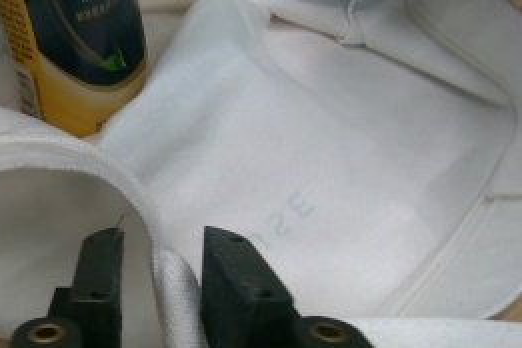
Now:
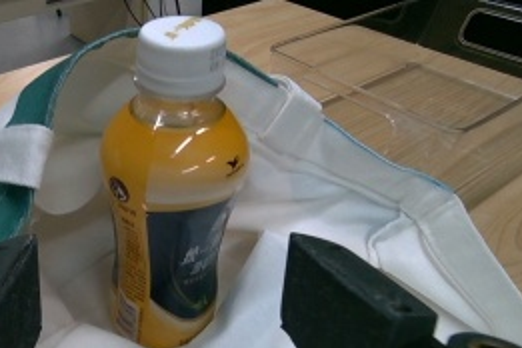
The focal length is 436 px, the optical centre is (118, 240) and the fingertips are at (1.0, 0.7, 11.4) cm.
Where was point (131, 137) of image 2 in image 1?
out of view
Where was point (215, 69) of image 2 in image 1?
out of view
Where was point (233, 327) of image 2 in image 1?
[153, 86]
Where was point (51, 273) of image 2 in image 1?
out of view
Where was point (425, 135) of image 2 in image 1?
out of view
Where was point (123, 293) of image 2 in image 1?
[13, 57]
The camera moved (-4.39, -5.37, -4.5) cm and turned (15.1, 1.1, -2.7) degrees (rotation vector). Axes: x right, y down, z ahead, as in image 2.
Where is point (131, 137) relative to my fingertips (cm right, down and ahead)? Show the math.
In image 1: out of view, so can't triangulate
Depth ≈ 16.0 cm
Right of the camera = (x − centre x) × depth ÷ focal length = (131 − 118) × 16.0 ÷ 436 = 0.5 cm
Down from the camera = (y − centre y) × depth ÷ focal length = (137 − 240) × 16.0 ÷ 436 = -3.8 cm
Offset = (right, down, depth) − fingertips = (0.5, -3.8, 16.0) − (1.0, 0.7, 11.4) = (-0.5, -4.5, 4.6) cm
Would closing now pinch that exact spot? no
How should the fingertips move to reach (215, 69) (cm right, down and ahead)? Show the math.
In image 1: out of view, so can't triangulate
Depth ≈ 14.3 cm
Right of the camera = (x − centre x) × depth ÷ focal length = (215 − 118) × 14.3 ÷ 436 = 3.2 cm
Down from the camera = (y − centre y) × depth ÷ focal length = (69 − 240) × 14.3 ÷ 436 = -5.6 cm
Offset = (right, down, depth) − fingertips = (3.2, -5.6, 14.3) − (1.0, 0.7, 11.4) = (2.2, -6.3, 2.9) cm
Would closing now pinch that exact spot? no
